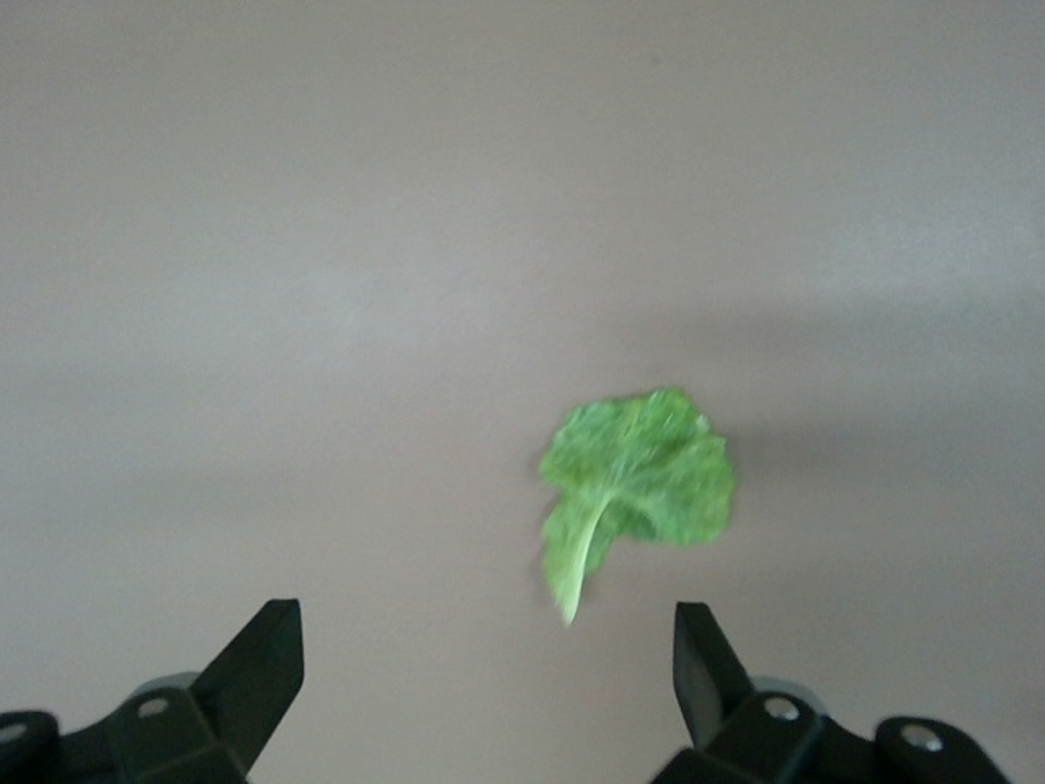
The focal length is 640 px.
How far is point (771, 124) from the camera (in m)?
0.414
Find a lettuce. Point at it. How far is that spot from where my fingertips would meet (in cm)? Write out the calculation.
Where the fingertips would meet: pixel (487, 638), depth ≈ 16.4 cm
Lettuce: pixel (642, 484), depth ≈ 43.4 cm
Forward = object depth − fingertip depth = 43.4 − 16.4 = 27.0 cm
Right of the fingertips ≈ 8.9 cm
Down from the fingertips ≈ -0.4 cm
Distance = √(forward² + right² + down²) = √(27.0² + 8.9² + (-0.4)²) = 28.4 cm
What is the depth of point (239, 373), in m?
0.464
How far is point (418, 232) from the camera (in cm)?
44.1
